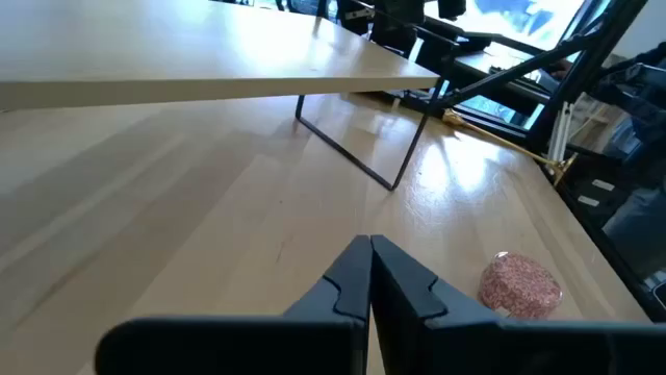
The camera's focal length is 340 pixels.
Question: Is the spot at pixel (381, 244) nearer the camera than the spot at pixel (462, 31), or is it the reverse?
Answer: the spot at pixel (381, 244)

Question: For this image, is the camera closer to the spot at pixel (315, 279) or not, when compared with the spot at pixel (335, 132)? Write 1 for yes and 0 for no.
Answer: 1

Question: For this image, determine the depth of the spot at pixel (39, 241). Give it in mm.
Answer: 235mm

Question: How far into the scene is the spot at pixel (221, 182), counting from the camera? Give it in mm.
Answer: 342mm

Question: Give me the range from the camera to the spot at pixel (246, 288). Give it in mm.
Answer: 252mm

